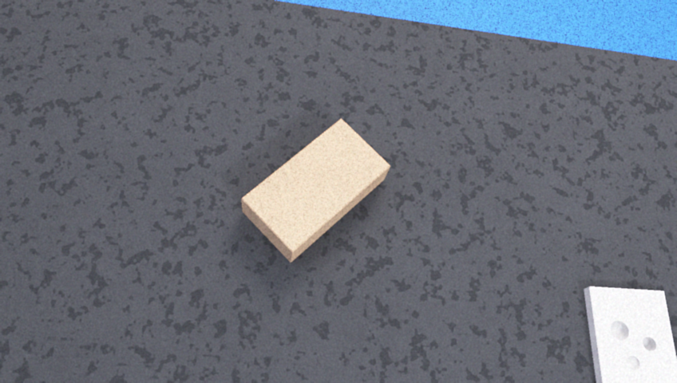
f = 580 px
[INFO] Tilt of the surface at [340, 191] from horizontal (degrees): 0°
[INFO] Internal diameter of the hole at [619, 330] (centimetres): 1.6 cm
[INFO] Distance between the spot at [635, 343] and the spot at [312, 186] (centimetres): 28.0 cm
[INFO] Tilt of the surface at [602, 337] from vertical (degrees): 90°
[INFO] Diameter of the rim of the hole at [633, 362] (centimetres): 1.1 cm
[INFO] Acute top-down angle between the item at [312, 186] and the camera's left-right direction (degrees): 44°
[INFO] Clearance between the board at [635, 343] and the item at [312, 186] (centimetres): 18.6 cm
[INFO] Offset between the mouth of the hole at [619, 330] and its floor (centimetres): 0.6 cm
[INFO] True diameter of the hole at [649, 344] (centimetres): 1.2 cm
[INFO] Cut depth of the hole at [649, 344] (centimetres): 0.6 cm
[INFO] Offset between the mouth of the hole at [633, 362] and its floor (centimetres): 0.3 cm
